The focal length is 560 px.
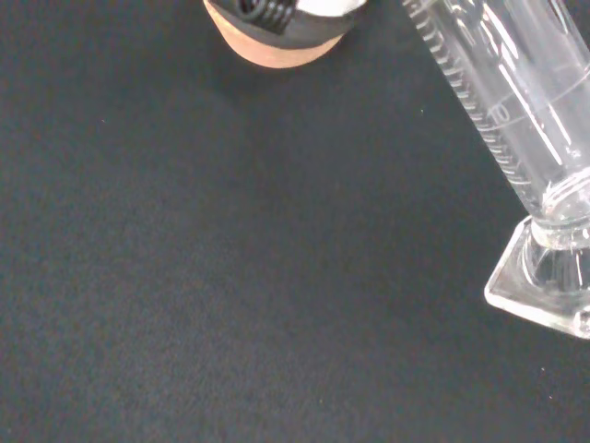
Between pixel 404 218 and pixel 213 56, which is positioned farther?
pixel 213 56

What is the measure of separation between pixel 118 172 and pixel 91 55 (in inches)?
2.87

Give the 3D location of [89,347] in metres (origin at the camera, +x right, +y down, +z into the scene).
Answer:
(-0.110, 0.067, 0.302)

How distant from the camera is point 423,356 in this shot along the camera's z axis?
273mm

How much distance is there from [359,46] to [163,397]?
21.1 cm

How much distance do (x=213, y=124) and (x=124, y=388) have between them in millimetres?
148

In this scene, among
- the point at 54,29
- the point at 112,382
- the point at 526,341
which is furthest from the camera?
the point at 54,29

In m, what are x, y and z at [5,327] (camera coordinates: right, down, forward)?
(-0.160, 0.058, 0.312)

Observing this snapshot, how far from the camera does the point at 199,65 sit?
1.041ft

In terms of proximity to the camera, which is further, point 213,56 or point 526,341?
point 213,56

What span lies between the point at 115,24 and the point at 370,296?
214 millimetres

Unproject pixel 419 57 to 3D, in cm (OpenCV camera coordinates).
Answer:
(6.4, -8.7, 29.7)

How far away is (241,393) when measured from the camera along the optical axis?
28.4 cm

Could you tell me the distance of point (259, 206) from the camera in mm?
299

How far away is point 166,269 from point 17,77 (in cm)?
15.0

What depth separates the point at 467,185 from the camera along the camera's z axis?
28.3cm

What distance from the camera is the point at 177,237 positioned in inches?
11.94

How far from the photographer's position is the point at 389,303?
0.917 feet

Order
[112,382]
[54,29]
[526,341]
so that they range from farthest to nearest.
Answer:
[54,29] > [112,382] > [526,341]

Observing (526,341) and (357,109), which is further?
(357,109)

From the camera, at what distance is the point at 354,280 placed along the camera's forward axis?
284 mm

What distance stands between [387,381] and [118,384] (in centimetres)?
13.9

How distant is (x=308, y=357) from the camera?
282 mm
